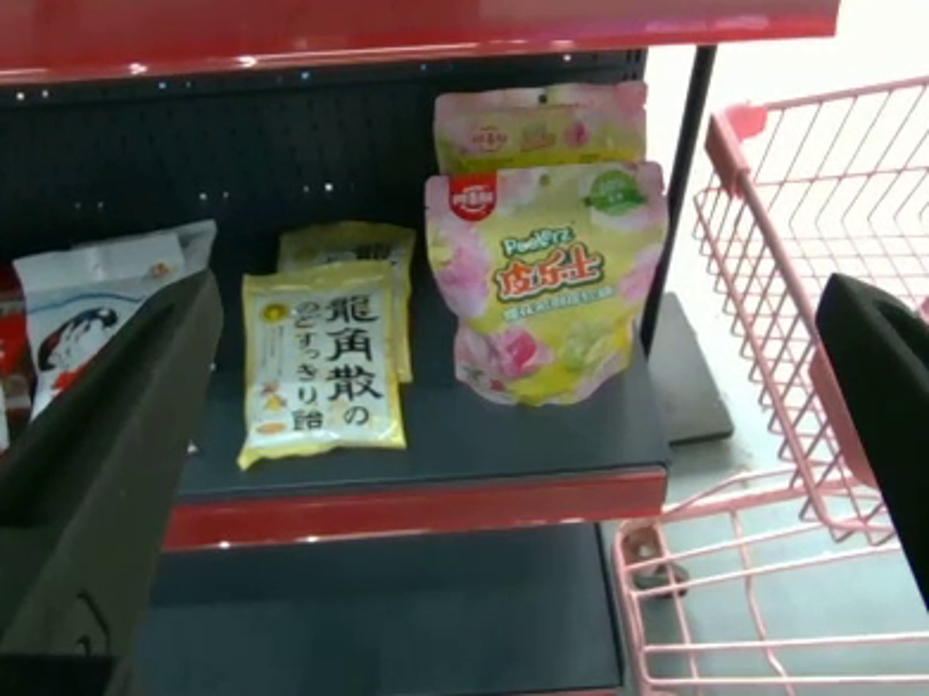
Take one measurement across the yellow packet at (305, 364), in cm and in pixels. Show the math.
Physical span: about 12.0 cm
Edges: (247, 368), (391, 359)
Span in the image = sqrt((391 - 247)^2 + (368 - 359)^2) = 144 px
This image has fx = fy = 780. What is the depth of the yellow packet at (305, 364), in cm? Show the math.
Distance = focal length * physical span / span in the image = 780 * 12.0 / 144 = 65.0 cm
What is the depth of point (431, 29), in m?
0.283
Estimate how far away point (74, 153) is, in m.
0.710
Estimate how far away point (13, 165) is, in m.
0.717
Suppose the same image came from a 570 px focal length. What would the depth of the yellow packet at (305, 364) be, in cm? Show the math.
Distance = focal length * physical span / span in the image = 570 * 12.0 / 144 = 47.5 cm
